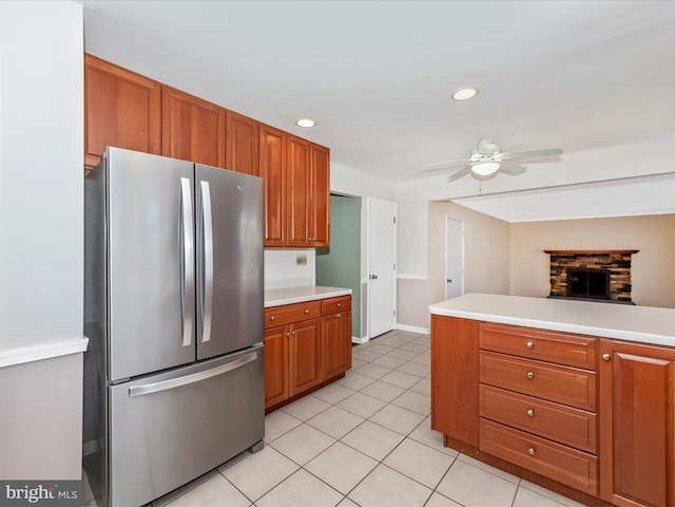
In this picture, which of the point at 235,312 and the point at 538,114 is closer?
the point at 235,312

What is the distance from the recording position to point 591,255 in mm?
6684

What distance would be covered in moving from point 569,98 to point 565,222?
5686mm

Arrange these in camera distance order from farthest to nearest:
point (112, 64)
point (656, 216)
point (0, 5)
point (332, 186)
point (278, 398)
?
point (656, 216)
point (332, 186)
point (278, 398)
point (112, 64)
point (0, 5)

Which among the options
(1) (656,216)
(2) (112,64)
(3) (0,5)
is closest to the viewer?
(3) (0,5)

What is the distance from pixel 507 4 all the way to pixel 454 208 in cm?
416

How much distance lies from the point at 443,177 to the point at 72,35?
13.6 feet

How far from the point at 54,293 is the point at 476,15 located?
230 cm

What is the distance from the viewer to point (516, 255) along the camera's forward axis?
25.4 feet

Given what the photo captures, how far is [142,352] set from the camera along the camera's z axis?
5.05ft

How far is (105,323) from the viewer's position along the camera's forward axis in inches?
57.6

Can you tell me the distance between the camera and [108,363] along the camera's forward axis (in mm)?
1455

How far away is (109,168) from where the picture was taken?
145cm

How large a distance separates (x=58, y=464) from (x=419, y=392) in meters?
2.55

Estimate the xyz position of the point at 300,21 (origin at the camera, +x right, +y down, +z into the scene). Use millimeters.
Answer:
(-182, -1123, 1531)

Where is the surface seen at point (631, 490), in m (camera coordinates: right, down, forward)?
(1.40, 1.13, 1.50)

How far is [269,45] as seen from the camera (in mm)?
1714

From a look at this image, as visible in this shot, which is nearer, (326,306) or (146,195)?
(146,195)

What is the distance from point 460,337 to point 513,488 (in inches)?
33.1

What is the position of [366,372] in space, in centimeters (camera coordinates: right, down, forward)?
(32, 129, 344)

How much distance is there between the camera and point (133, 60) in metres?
1.84

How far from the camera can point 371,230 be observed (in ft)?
14.8

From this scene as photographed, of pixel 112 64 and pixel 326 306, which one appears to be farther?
pixel 326 306
